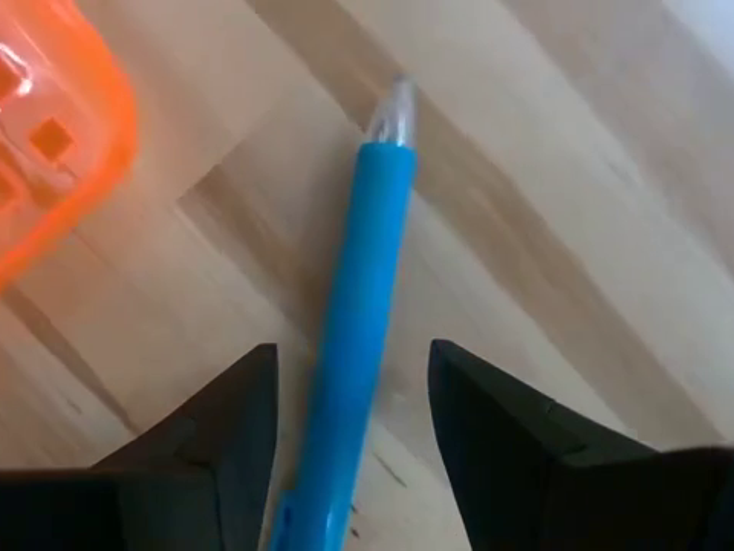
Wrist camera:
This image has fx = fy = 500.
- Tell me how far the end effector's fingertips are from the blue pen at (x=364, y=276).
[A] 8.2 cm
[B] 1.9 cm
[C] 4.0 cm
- B
